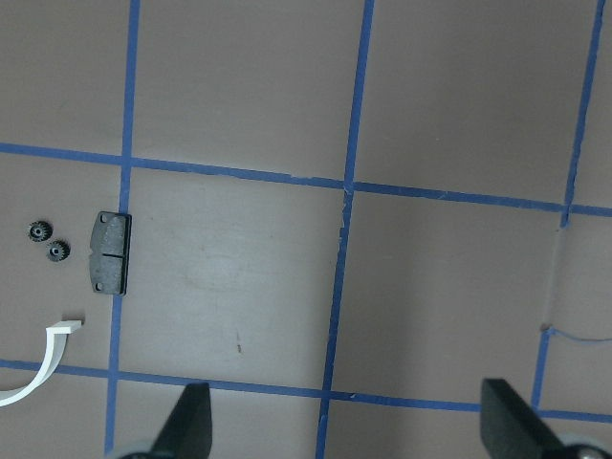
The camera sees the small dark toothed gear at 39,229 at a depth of 475 millimetres.
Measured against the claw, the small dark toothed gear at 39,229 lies left.
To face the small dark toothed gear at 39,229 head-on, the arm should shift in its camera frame up.
